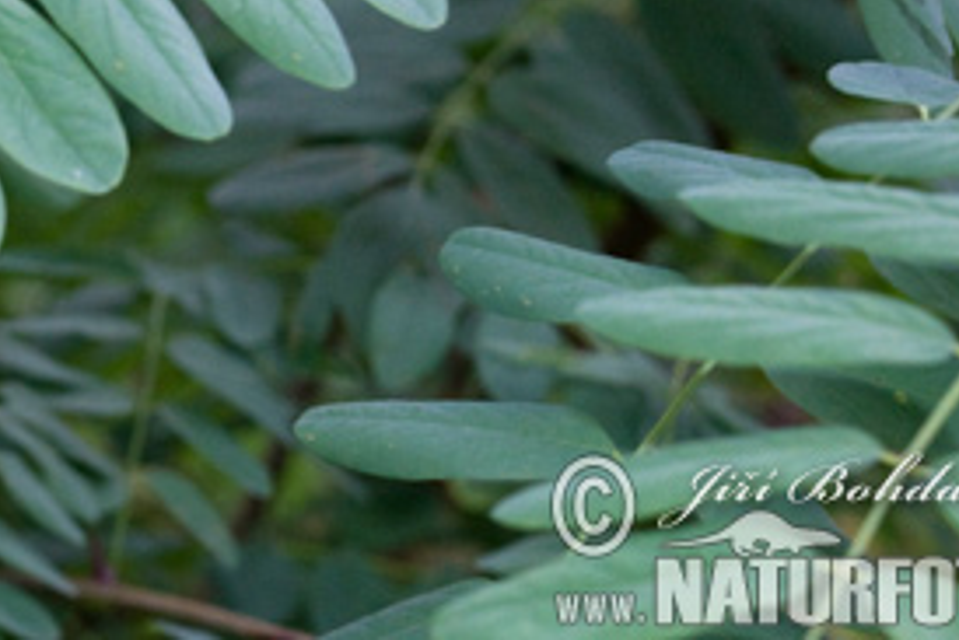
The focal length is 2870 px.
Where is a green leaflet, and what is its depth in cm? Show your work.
Pixel: (771, 326)
Edge pixels: (579, 316), (953, 337)
Span in pixels = √((953 − 579)² + (337 − 316)²) = 375 px
Actual span ≈ 3.9 cm
Depth = focal length × actual span ÷ span in pixels = 2870 × 3.9 ÷ 375 = 29.8 cm
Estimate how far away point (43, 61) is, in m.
0.332
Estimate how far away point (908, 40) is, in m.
0.390
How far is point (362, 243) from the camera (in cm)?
52.3
